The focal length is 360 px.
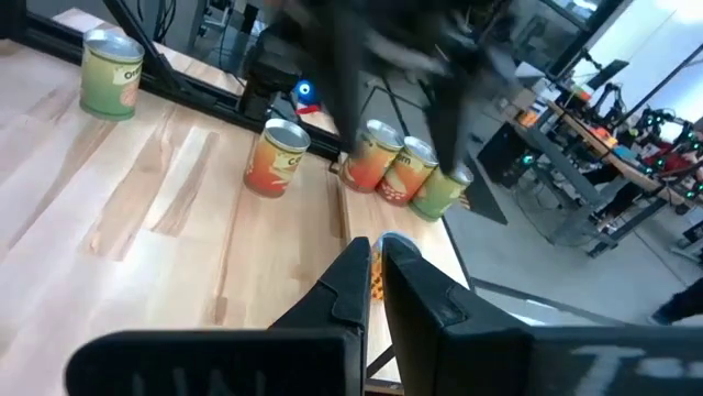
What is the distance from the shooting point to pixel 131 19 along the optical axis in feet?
1.718

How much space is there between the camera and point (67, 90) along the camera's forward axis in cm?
50.4

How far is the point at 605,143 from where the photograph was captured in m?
3.018

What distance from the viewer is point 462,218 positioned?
2.609 m

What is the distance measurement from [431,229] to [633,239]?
188.96 inches

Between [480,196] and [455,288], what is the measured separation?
10.443 ft

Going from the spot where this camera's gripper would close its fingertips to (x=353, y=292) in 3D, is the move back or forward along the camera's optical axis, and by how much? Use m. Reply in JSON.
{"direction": "back", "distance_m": 0.038}

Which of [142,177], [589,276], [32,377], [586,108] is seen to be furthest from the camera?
[586,108]

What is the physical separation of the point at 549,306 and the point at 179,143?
2458mm

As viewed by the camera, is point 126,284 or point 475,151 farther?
point 475,151

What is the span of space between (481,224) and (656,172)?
1511 mm

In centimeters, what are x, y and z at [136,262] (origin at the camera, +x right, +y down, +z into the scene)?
(-22.0, 6.9, 37.0)

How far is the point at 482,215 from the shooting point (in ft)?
9.265

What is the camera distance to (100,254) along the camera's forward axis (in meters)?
0.358

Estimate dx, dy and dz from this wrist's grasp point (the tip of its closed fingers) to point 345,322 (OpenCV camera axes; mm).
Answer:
(-11, 3, -49)

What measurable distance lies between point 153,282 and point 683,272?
5603 millimetres

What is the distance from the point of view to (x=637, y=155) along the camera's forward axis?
3.002m

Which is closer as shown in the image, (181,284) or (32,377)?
(32,377)

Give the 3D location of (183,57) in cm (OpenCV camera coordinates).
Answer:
(-33.1, -27.7, 71.4)

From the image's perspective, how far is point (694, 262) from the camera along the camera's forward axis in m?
4.481

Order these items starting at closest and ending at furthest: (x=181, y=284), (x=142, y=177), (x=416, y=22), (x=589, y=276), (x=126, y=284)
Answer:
(x=416, y=22) < (x=126, y=284) < (x=181, y=284) < (x=142, y=177) < (x=589, y=276)

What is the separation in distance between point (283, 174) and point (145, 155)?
187 mm

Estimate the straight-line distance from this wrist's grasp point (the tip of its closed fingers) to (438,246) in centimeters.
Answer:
49.2

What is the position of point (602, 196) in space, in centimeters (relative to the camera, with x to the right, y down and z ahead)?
(205.1, 0.3, 286.0)

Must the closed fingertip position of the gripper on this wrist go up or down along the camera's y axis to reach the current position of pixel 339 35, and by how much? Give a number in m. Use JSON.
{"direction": "up", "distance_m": 0.105}

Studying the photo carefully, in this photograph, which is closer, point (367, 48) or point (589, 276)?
point (367, 48)

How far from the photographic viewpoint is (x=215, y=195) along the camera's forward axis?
492 mm
